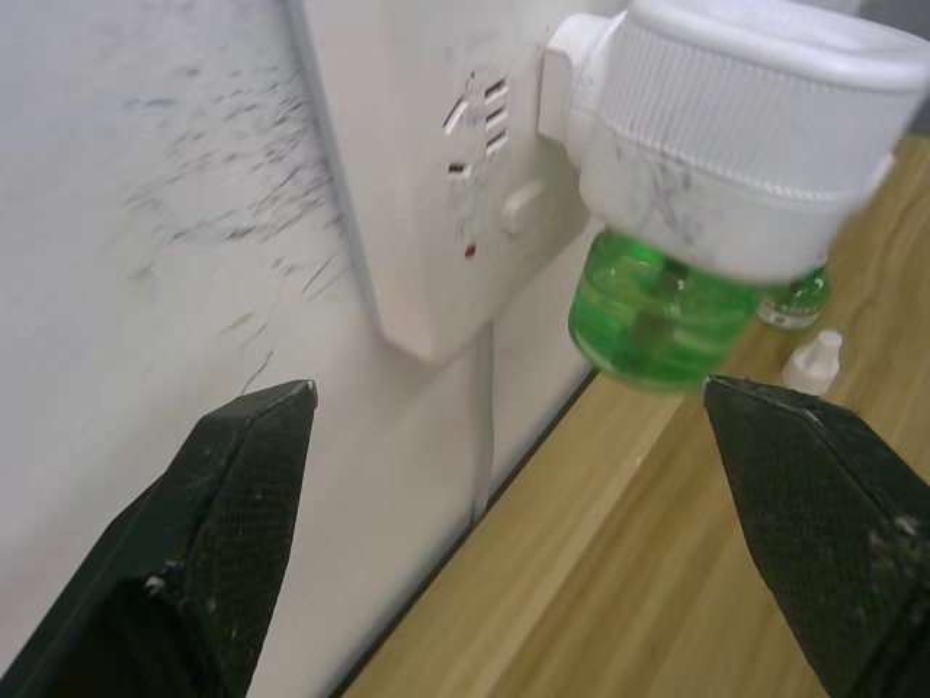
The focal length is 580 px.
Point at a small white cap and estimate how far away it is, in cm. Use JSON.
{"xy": [811, 370], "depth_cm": 34.3}
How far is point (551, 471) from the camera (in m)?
0.329
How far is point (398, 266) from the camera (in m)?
0.133
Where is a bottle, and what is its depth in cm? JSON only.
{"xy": [654, 320], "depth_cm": 13.6}
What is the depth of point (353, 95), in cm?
10.1
